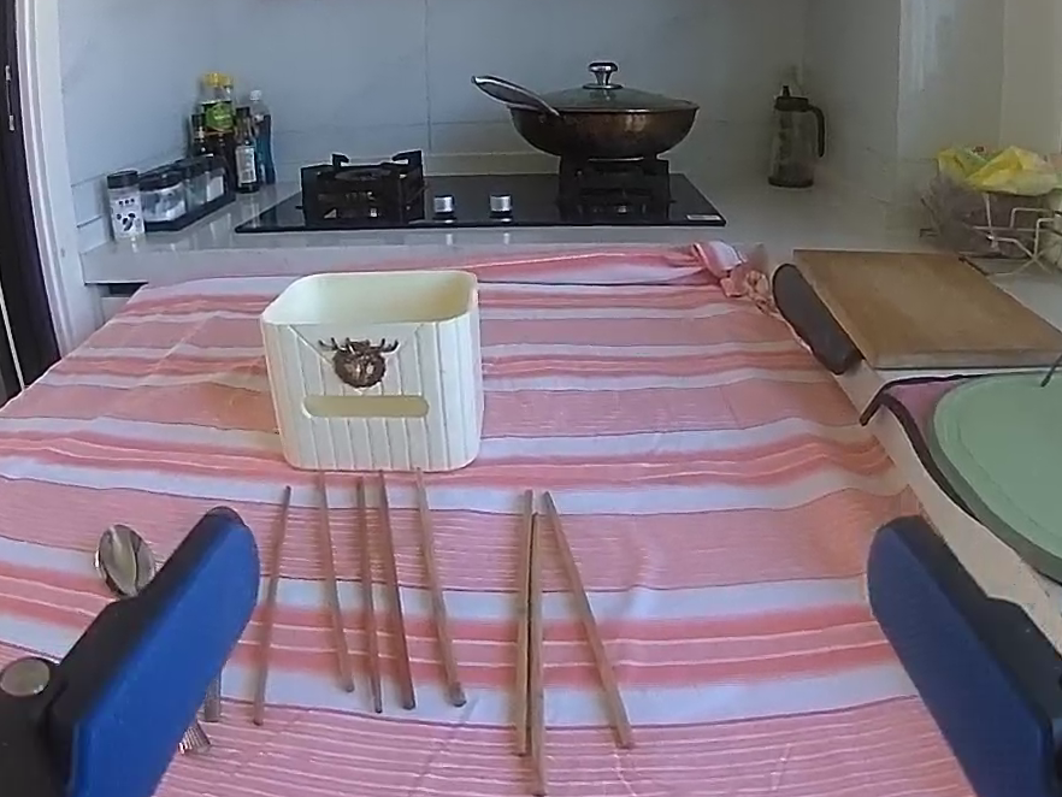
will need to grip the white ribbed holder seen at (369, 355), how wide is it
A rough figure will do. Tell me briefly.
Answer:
Just about 164 mm.
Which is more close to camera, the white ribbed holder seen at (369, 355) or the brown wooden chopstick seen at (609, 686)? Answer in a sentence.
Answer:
The brown wooden chopstick is the nearer one.
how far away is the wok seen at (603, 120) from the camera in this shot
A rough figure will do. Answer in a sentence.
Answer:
I'd say 1105 mm.
